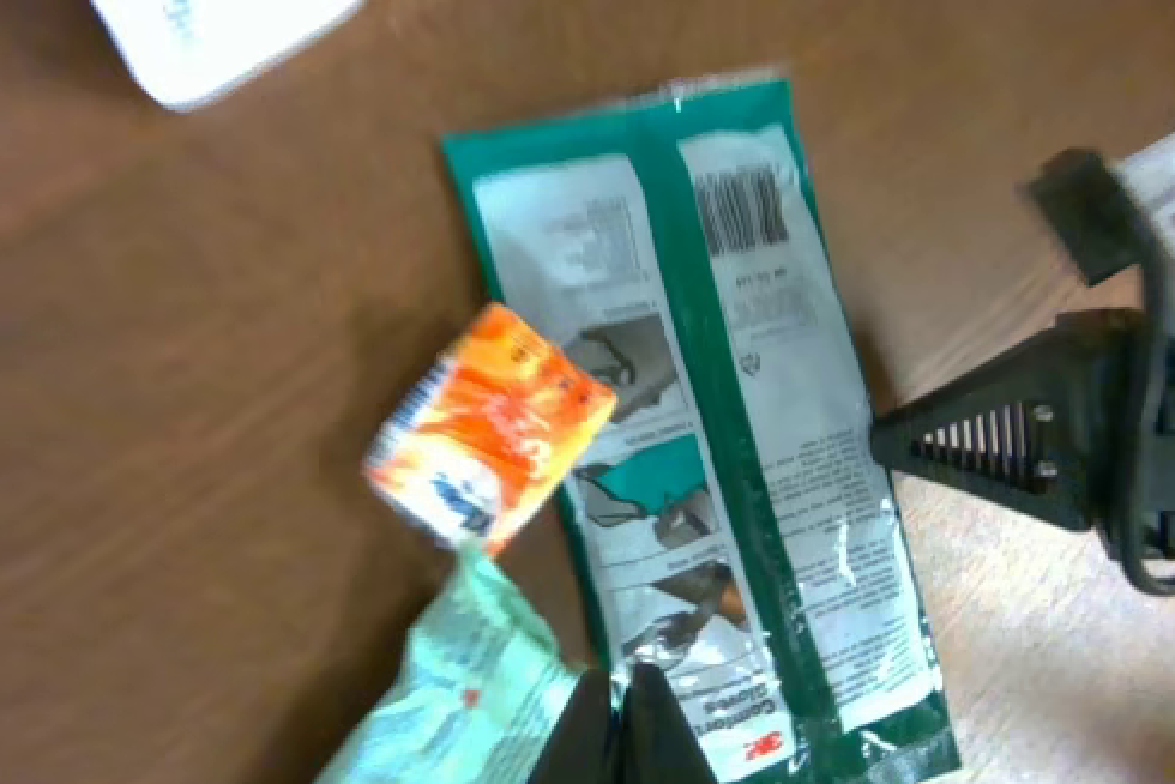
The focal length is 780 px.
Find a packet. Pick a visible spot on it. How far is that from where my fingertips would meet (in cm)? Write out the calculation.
Where the fingertips would meet: pixel (621, 710), depth ≈ 9.5 cm
Packet: pixel (495, 423), depth ≈ 25.5 cm
Forward = object depth - fingertip depth = 25.5 - 9.5 = 16.0 cm
Right of the fingertips ≈ -4.3 cm
Down from the fingertips ≈ -3.8 cm
Distance = √(forward² + right² + down²) = √(16.0² + (-4.3)² + (-3.8)²) = 17.0 cm
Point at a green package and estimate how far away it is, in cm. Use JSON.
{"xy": [639, 204], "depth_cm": 29.8}
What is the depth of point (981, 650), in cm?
37.0
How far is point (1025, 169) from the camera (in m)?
0.406
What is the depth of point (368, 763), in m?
0.241
